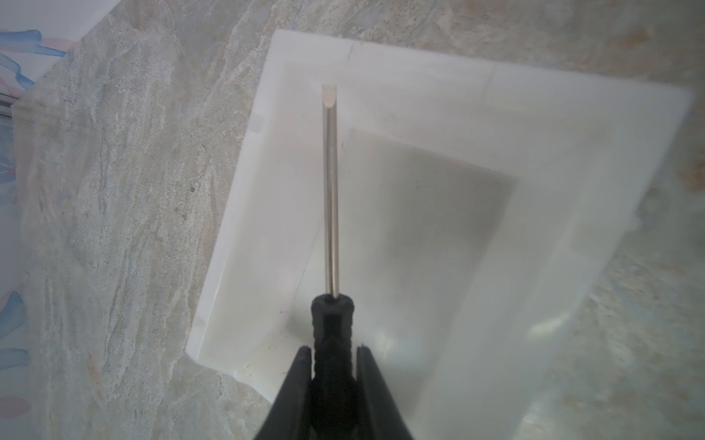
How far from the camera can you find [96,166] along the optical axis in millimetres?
303

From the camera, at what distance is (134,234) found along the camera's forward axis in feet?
0.884

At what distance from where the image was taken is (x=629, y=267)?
0.365 feet

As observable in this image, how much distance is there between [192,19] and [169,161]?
0.128 m

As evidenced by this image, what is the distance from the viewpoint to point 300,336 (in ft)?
0.588

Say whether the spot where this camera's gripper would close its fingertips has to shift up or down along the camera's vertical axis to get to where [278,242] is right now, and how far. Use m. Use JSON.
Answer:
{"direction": "up", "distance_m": 0.038}

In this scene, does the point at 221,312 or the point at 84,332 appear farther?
the point at 84,332

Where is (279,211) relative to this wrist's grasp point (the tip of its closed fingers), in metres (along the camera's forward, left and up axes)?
(0.042, 0.036, 0.055)

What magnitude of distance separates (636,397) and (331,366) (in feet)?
0.466

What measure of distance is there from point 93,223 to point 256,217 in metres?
0.320

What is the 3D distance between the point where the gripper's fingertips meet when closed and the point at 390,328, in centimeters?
6.7

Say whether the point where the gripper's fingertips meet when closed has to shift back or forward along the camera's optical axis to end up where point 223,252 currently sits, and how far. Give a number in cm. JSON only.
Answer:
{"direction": "forward", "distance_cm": 2.6}

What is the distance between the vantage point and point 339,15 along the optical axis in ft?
0.568

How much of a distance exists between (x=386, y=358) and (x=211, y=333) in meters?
0.103

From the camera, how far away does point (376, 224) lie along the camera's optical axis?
15.8 cm

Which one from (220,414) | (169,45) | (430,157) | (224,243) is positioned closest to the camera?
(224,243)

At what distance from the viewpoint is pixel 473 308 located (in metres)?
0.135

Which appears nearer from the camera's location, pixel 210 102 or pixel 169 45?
pixel 210 102

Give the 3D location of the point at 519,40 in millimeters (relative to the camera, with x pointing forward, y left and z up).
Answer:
(130, -92, 88)

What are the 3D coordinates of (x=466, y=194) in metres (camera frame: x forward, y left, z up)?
(0.137, -0.068, 0.013)

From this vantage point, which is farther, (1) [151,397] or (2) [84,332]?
(2) [84,332]

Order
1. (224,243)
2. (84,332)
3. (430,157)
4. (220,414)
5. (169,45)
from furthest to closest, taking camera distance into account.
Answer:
1. (84,332)
2. (169,45)
3. (220,414)
4. (430,157)
5. (224,243)

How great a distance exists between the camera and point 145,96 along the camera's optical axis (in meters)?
0.263

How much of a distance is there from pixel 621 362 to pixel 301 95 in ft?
0.616

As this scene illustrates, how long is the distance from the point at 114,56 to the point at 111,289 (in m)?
0.255

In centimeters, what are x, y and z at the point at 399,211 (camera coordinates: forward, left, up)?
(15.3, -3.4, 0.5)

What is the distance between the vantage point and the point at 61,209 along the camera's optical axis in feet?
1.117
